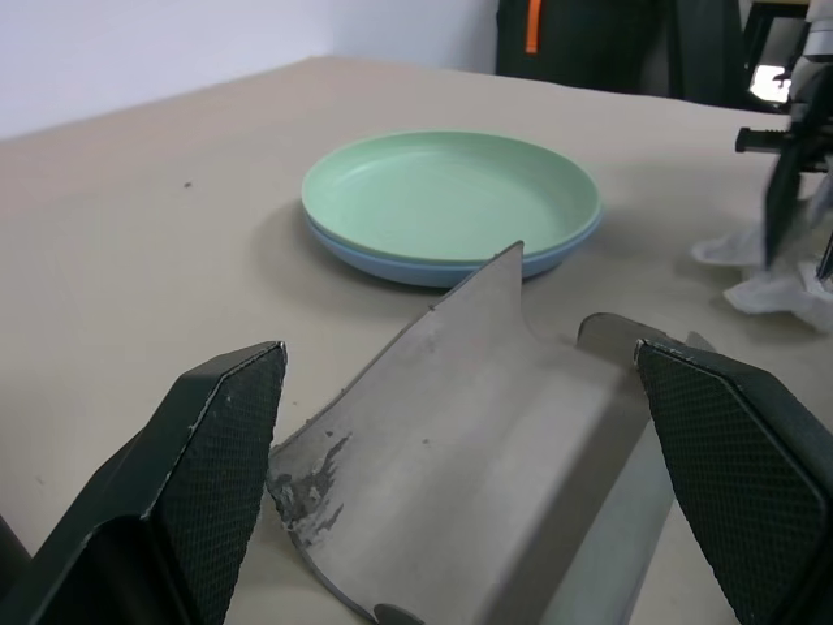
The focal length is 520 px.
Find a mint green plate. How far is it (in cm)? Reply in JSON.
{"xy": [411, 195], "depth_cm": 37.8}
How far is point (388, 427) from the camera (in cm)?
20.4
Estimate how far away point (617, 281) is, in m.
0.296
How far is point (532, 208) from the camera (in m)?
0.355
